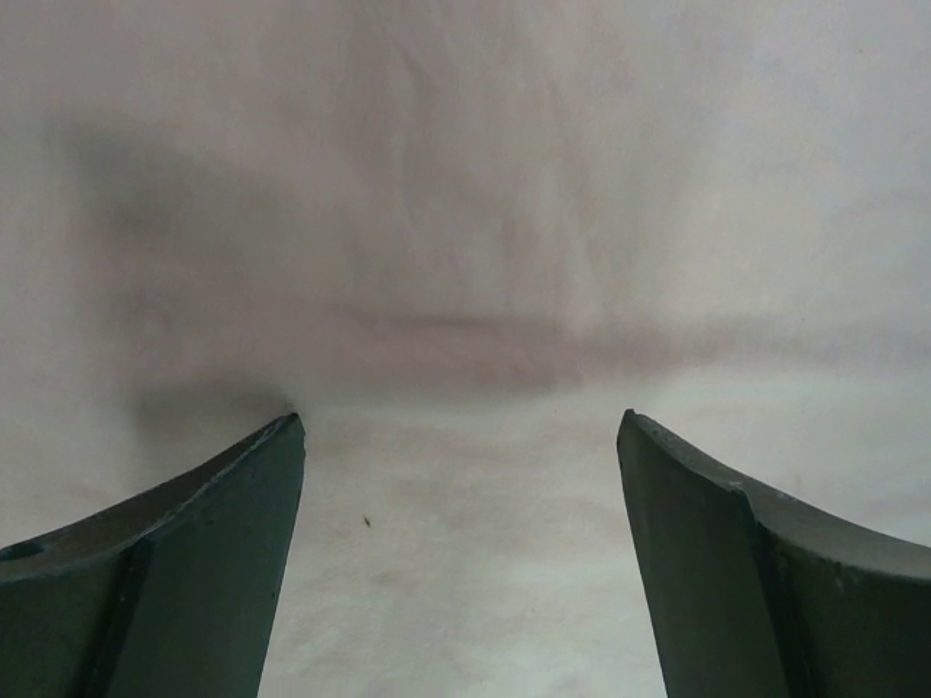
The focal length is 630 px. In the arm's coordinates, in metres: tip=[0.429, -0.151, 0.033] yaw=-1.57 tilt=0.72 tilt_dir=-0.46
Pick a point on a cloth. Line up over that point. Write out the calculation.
Cloth: at (457, 226)
Spot straight below the gripper: (440, 409)
Gap right in the image ≈ 0.004 m
Gap up in the image ≈ 0.047 m
Image right, in the arm's axes = (cos(yaw), sin(yaw)) = (cos(-1.57), sin(-1.57)) = (0.001, -1.000)
Image up, in the arm's axes = (-sin(yaw), cos(yaw)) = (1.000, 0.001)
Move = gap right × image right + gap up × image up = 0.004 × (0.001, -1.000) + 0.047 × (1.000, 0.001) = (0.047, -0.004) m
New position = tip + move = (0.429, -0.151) + (0.047, -0.004) = (0.476, -0.155) m
Length of the move = √(0.047² + (-0.004)²) = 0.047 m
Lined up already (within 0.02 m)? 0.047 ≥ 0.02, so no
